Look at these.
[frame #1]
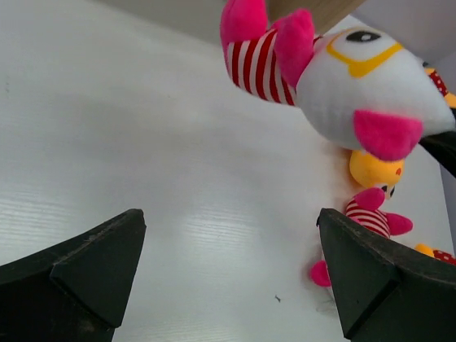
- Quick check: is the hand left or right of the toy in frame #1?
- left
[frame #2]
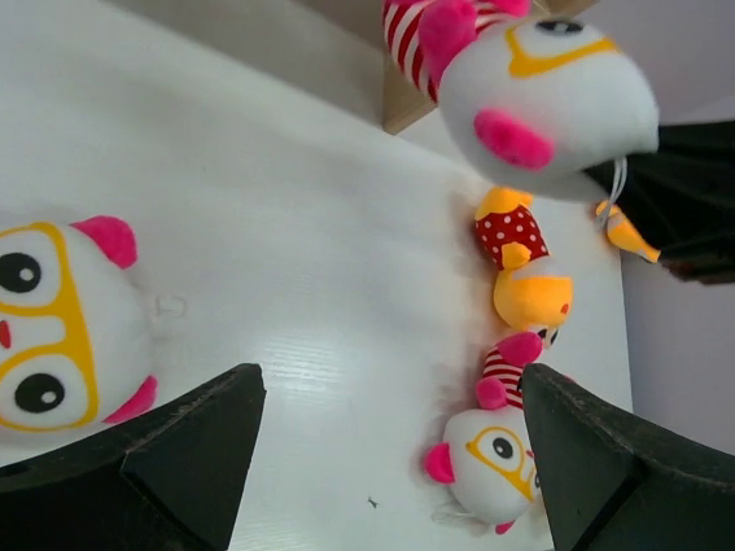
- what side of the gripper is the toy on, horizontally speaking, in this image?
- left
